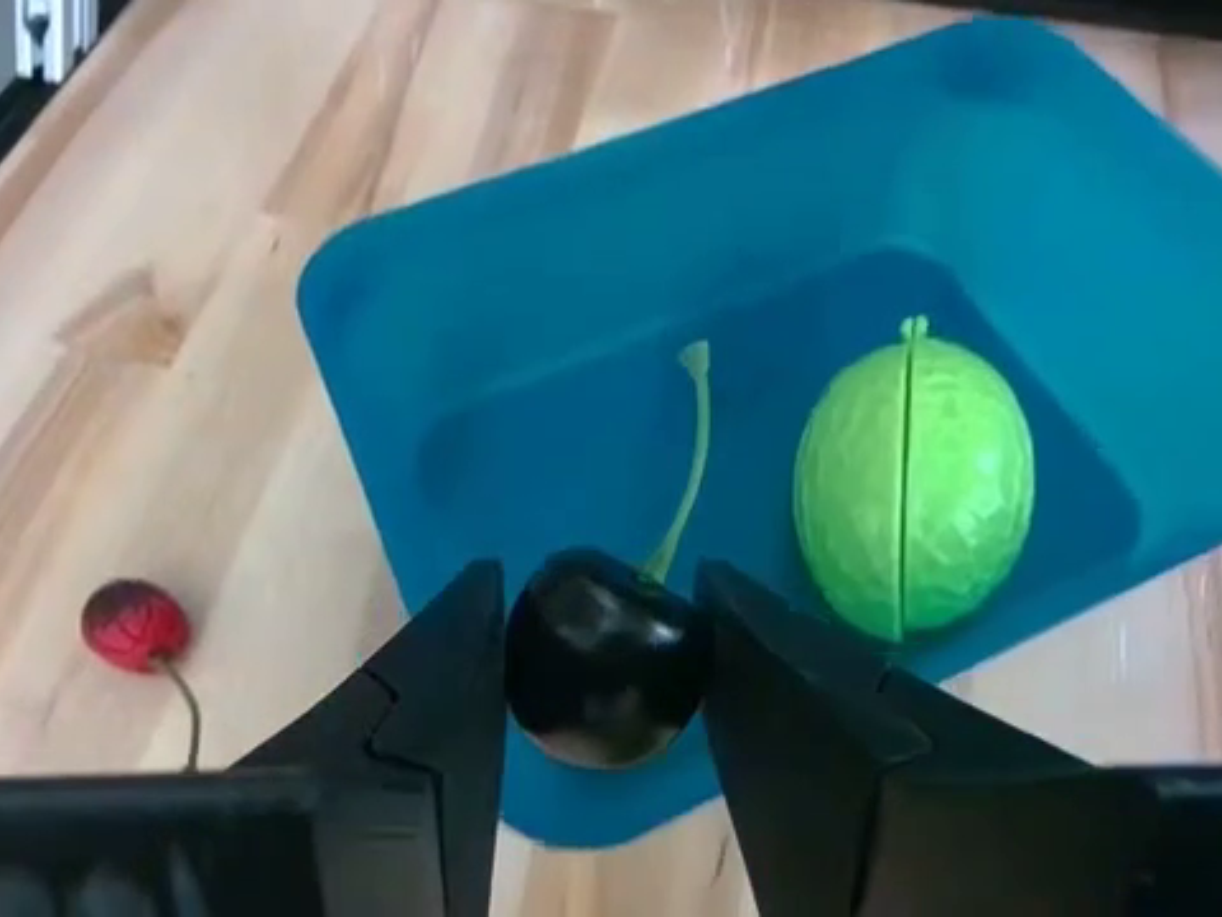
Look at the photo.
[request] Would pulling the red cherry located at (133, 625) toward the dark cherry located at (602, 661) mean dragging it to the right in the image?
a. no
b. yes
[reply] b
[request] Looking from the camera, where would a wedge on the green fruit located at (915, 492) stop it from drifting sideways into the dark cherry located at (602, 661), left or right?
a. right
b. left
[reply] b
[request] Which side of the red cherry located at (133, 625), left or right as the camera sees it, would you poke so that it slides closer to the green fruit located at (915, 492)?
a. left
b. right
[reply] a
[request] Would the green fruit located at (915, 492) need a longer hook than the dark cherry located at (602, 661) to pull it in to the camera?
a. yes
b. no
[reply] a
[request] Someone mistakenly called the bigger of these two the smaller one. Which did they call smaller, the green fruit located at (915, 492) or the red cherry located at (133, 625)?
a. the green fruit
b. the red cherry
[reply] a
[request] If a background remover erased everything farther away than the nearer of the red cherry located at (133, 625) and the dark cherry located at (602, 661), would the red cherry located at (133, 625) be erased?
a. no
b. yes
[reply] b
